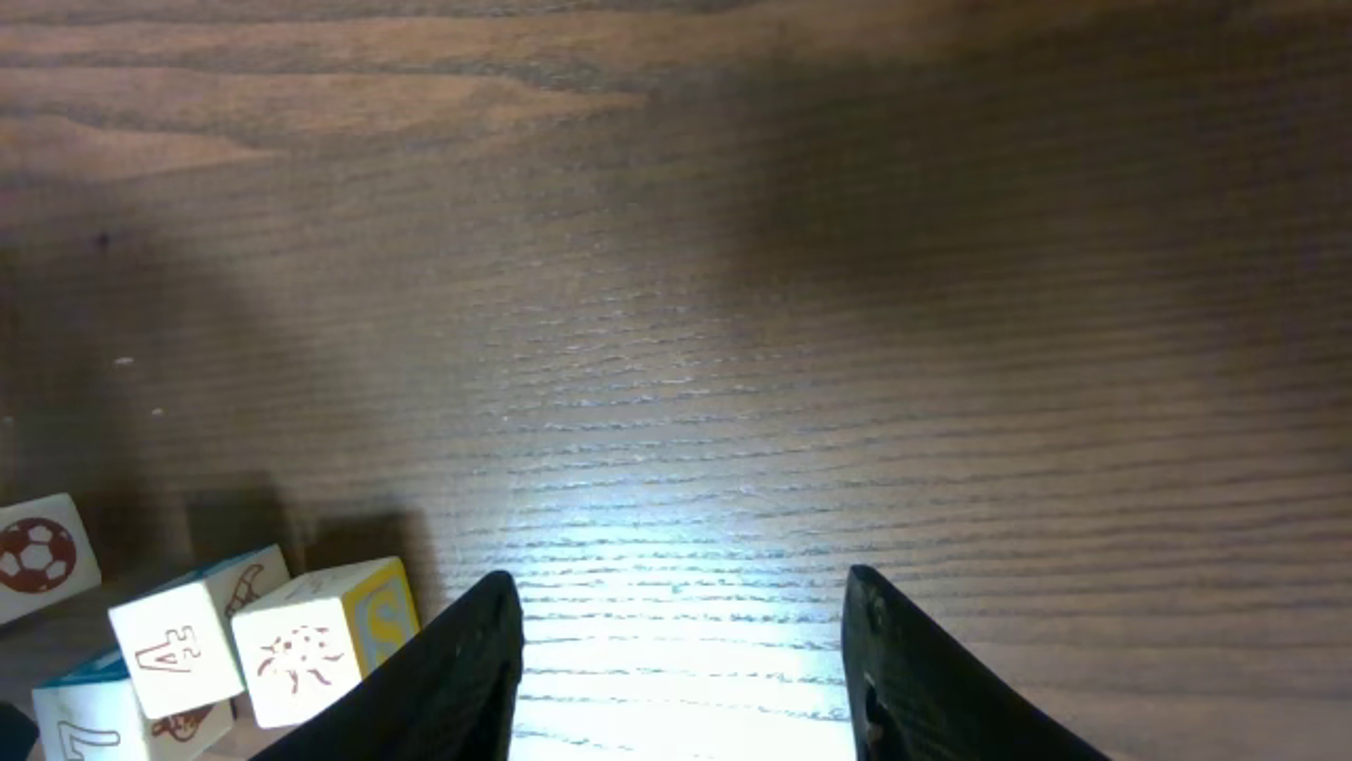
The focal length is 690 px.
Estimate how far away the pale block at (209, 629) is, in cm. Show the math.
Real span: about 3.2 cm
Opposite edges: (191, 574), (231, 694)
Span in pixels = sqrt((231 - 191)^2 + (694 - 574)^2) = 126 px
Depth = focal length * real span / span in pixels = 690 * 3.2 / 126 = 17.5 cm
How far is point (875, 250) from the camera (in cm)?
17.2
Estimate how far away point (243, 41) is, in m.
0.188
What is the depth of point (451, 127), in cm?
18.3
